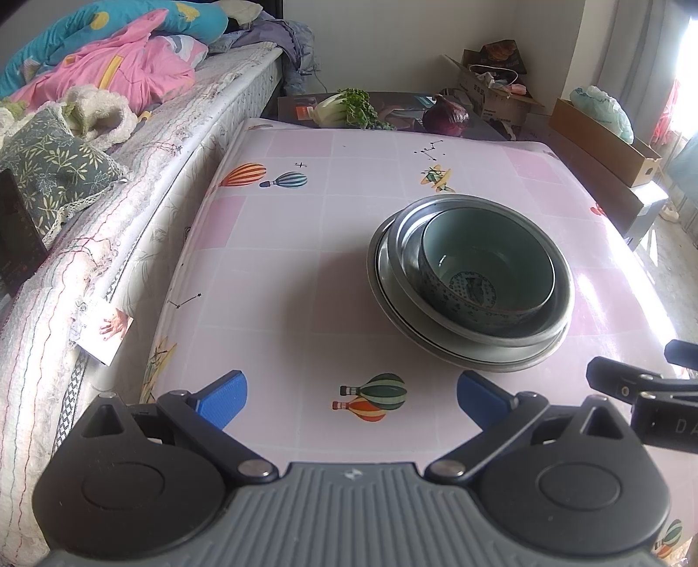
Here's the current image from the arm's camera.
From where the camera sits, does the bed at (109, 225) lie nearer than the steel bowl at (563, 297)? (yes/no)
No
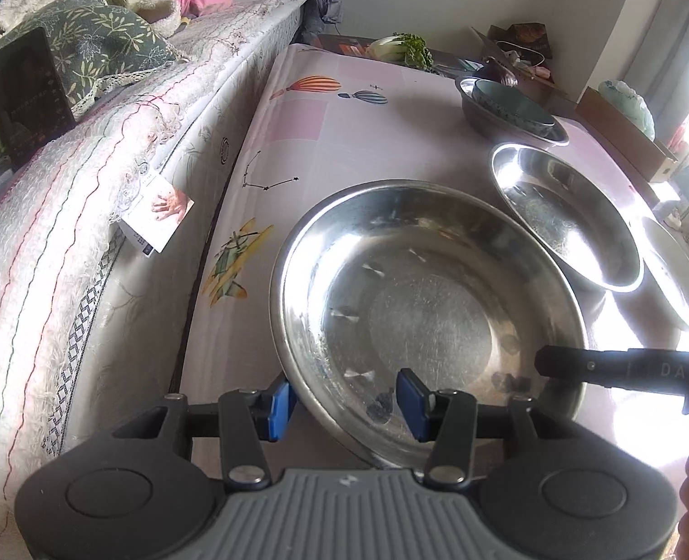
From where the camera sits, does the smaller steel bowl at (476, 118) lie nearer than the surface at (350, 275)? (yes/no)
No
